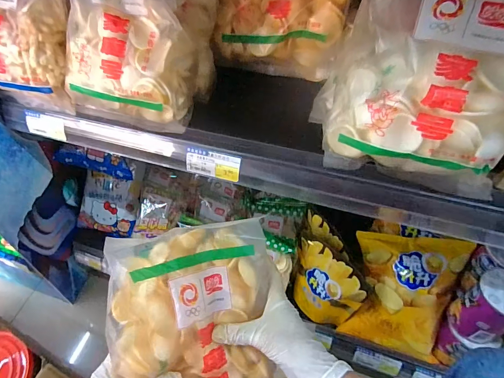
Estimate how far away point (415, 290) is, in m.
0.52
